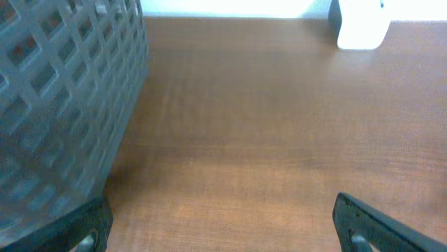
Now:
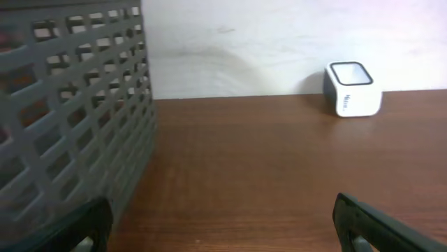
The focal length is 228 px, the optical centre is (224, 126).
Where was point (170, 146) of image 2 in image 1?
[163, 71]
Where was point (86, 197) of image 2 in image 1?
[85, 124]
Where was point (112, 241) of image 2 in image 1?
[115, 160]
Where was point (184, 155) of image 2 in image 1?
[178, 81]
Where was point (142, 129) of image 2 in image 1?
[133, 53]
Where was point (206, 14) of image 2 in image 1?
out of view
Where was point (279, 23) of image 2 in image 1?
out of view
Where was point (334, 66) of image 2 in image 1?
out of view
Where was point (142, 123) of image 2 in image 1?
[133, 47]
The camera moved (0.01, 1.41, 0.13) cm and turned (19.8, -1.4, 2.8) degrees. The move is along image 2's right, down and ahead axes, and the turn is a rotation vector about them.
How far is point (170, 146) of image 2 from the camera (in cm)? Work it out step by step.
Same point in image 1: (163, 71)
Lens distortion: small
Without the rotation = (163, 71) rotated by (-19.8, 1.4, -2.8) degrees = (169, 154)
Disparity in y = 154 - 146 = 8 px, too small to triangulate
Estimated depth: about 44.0 cm
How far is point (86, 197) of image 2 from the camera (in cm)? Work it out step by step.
Same point in image 1: (85, 124)
Lens distortion: small
Without the rotation = (85, 124) rotated by (-19.8, 1.4, -2.8) degrees = (86, 212)
Disparity in y = 212 - 197 = 15 px
Pixels from centre = 212 - 126 = 86 px
Depth = (focal length * move down - pixels from centre * move ahead) / disparity = (228 * 1.41 - 86 * 0.13) / 15 = (321.48 - 11.18) / 15 = 310.3 / 15 = 20.7 cm
